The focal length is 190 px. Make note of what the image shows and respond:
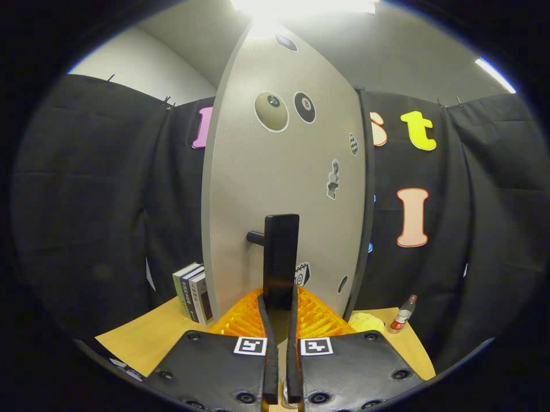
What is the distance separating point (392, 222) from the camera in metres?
0.47

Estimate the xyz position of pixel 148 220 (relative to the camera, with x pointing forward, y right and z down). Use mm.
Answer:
(746, -606, 68)

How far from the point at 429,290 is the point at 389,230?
324 millimetres

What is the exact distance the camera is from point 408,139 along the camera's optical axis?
43.4 cm

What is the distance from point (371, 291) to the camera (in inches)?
18.96

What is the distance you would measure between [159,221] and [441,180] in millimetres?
1103

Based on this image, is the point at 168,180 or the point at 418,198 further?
the point at 168,180

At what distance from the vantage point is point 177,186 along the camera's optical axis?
732 millimetres

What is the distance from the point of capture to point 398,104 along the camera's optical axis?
429mm

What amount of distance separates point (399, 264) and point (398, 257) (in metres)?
0.03

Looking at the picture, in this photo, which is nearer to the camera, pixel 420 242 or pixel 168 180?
pixel 420 242

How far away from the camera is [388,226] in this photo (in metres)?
0.47

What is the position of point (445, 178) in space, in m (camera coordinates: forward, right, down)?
(0.402, 0.531, -0.108)

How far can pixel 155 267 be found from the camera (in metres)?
0.72

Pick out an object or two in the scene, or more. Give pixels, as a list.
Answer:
- table [143, 337]

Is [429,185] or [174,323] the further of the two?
[429,185]

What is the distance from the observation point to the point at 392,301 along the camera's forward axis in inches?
18.09

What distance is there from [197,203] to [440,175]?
34.50 inches
